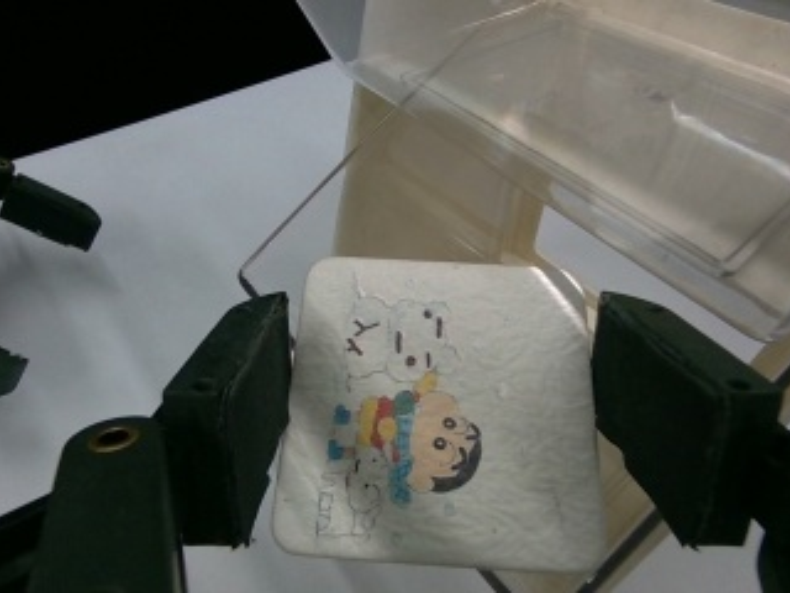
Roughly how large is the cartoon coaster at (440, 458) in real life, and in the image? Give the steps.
Actual span ≈ 5.0 cm
Opposite edges: (290, 403), (593, 423)
Span in the image = sqrt((593 - 290)^2 + (423 - 403)^2) = 304 px
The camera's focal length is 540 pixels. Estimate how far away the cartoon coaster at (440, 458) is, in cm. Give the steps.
Depth = focal length * actual span / span in the image = 540 * 5.0 / 304 = 8.9 cm
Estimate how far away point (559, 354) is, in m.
0.09
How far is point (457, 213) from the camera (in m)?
0.23
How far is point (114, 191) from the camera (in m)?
0.33
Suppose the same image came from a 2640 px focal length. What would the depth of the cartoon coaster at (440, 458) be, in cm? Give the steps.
Depth = focal length * actual span / span in the image = 2640 * 5.0 / 304 = 43.4 cm
